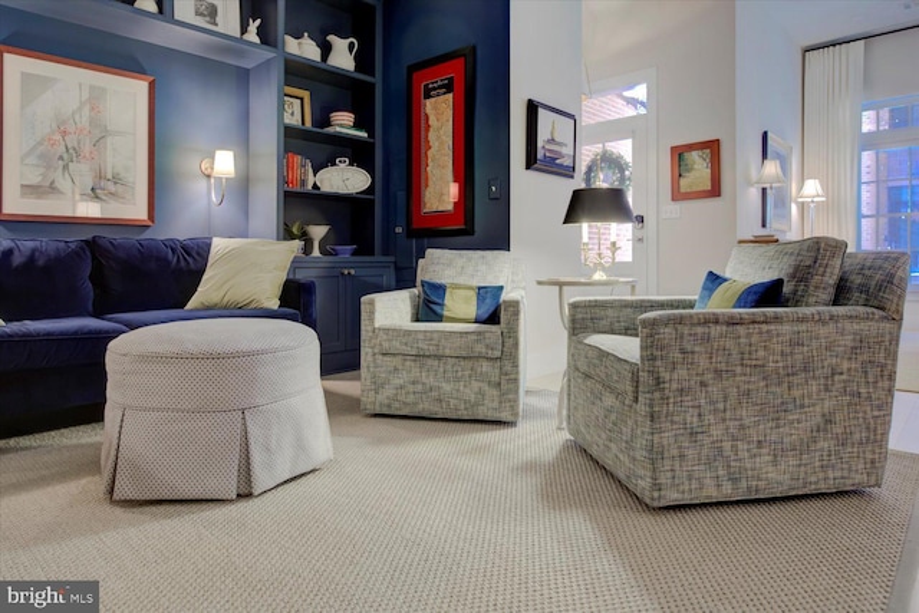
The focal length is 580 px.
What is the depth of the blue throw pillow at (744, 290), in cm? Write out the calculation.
Endpoints: (700, 289), (782, 298)
True size ≈ 28.6 cm
Size in the image = √((782 − 700)² + (298 − 289)²) = 82 px
Depth = focal length × true size / size in the image = 580 × 28.6 / 82 = 202.3 cm
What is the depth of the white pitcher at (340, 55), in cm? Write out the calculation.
Endpoints: (348, 37), (348, 71)
True size ≈ 23.3 cm
Size in the image = 71 − 37 = 34 px
Depth = focal length × true size / size in the image = 580 × 23.3 / 34 = 397.5 cm
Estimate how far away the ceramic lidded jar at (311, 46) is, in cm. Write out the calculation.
Endpoints: (300, 37), (321, 61)
True size ≈ 21.2 cm
Size in the image = √((321 − 300)² + (61 − 37)²) = 32 px
Depth = focal length × true size / size in the image = 580 × 21.2 / 32 = 384.2 cm
